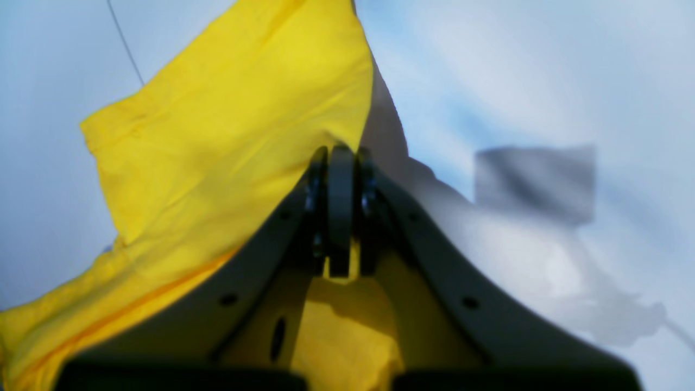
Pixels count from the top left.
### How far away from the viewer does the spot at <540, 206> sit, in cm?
I'd estimate 12.2 centimetres.

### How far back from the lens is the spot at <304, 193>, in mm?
Its depth is about 90 millimetres.

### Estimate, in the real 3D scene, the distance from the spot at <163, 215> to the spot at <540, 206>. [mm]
It comes to 189 millimetres.

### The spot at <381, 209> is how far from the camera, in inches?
Close to 3.5 inches.

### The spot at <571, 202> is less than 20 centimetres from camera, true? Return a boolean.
True

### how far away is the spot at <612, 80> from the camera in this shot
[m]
It's roughly 0.109 metres from the lens.

